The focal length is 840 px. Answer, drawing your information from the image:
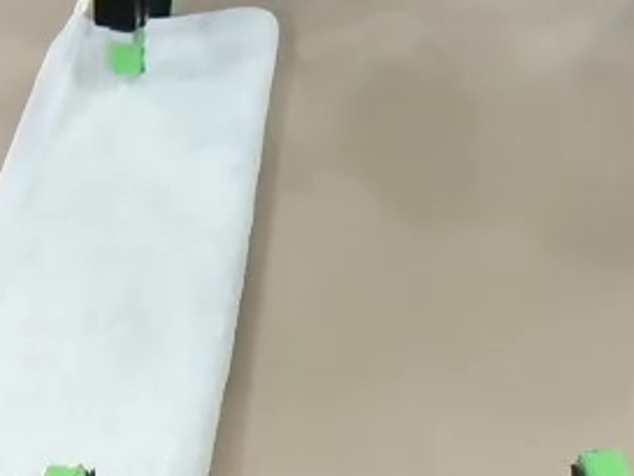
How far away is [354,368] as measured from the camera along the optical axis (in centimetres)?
42.8

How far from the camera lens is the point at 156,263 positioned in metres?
0.475

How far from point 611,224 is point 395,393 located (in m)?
0.169

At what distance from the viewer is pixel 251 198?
50.2 centimetres

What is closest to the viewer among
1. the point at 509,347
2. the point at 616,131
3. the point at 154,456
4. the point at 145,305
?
the point at 154,456

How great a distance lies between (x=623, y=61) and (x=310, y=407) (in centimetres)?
33.9

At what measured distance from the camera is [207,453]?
0.400m

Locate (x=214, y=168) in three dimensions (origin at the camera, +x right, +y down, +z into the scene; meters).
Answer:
(-0.063, -0.043, 0.519)

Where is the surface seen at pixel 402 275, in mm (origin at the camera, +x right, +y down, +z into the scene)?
(47, 20, 462)

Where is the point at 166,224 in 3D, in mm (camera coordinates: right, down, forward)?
(-89, -8, 494)

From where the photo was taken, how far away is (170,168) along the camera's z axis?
0.520 meters

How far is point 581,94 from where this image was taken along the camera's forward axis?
544mm

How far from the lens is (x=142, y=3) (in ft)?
1.696

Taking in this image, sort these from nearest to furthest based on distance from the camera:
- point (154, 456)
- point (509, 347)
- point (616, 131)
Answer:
point (154, 456) → point (509, 347) → point (616, 131)

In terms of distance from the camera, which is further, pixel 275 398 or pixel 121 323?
pixel 121 323

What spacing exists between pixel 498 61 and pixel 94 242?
0.297 m

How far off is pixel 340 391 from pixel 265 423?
0.041m

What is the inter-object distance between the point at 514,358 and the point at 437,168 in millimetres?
138

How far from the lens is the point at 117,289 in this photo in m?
0.465

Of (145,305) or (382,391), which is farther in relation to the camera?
(145,305)

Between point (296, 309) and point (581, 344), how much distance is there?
154 millimetres

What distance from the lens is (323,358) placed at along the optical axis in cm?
43.3

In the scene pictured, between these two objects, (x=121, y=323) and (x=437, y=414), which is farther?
(x=121, y=323)
